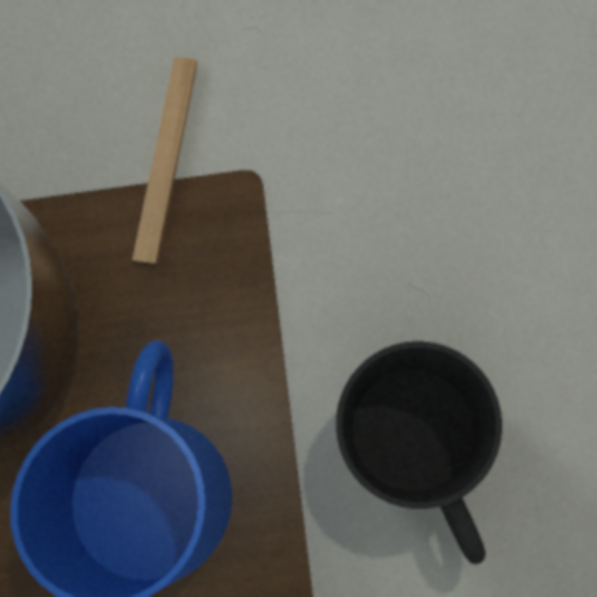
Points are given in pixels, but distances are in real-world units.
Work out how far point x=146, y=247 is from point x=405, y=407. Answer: 17.2 centimetres
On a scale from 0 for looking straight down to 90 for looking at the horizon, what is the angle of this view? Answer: 12 deg
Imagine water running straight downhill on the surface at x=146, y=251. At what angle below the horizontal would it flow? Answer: 1 deg
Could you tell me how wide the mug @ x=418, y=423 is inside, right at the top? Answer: 7.3 centimetres
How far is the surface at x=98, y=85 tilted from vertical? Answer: 90 deg
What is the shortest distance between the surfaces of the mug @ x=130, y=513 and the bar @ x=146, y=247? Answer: 6.0 centimetres
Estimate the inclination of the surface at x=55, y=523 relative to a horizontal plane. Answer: 90 deg
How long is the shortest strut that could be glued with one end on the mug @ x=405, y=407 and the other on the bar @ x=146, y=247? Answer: 13.5 centimetres
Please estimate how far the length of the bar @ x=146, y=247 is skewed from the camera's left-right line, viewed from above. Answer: 81 deg
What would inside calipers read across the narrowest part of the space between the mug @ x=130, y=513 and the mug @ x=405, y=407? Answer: 6.3 centimetres
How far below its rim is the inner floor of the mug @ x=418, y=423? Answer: 6.4 centimetres
